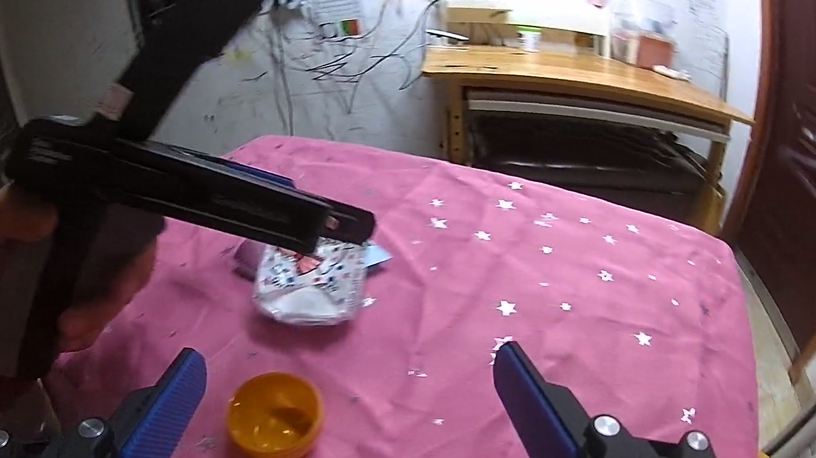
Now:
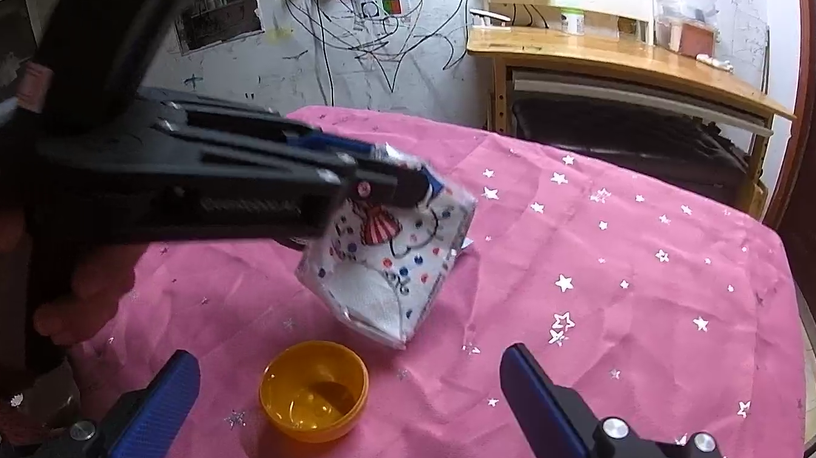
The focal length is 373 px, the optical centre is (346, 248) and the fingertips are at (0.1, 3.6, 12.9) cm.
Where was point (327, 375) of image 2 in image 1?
[286, 402]
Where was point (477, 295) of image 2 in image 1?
[422, 322]
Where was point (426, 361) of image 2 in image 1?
[375, 385]
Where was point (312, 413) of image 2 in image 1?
[274, 436]
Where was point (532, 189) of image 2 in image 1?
[479, 217]
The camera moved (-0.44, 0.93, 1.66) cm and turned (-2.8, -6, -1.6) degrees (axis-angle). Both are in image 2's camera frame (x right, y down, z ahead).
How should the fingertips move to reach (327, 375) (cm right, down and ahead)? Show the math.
In image 1: (286, 402)
Lens distortion: small
With the camera's turn undone = (286, 402) rotated by (2.8, 6, 1.6) degrees = (322, 378)
Parallax in x = 322 - 327 = -5 px, too small to triangulate
Depth ~ 15.0 cm
Right of the camera ~ -0.8 cm
Down from the camera ~ 5.3 cm
Offset = (right, down, depth) - fingertips = (-0.8, 5.3, 15.0) - (0.1, 3.6, 12.9) = (-0.9, 1.7, 2.1) cm
Between the fingers? no
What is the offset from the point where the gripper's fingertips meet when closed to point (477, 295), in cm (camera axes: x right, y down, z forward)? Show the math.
In image 1: (422, 322)
Lens distortion: too large to triangulate
Depth ~ 18.3 cm
Right of the camera ~ 6.7 cm
Down from the camera ~ 2.4 cm
Offset = (right, down, depth) - fingertips = (6.7, 2.4, 18.3) - (0.1, 3.6, 12.9) = (6.6, -1.2, 5.4) cm
Between the fingers? no
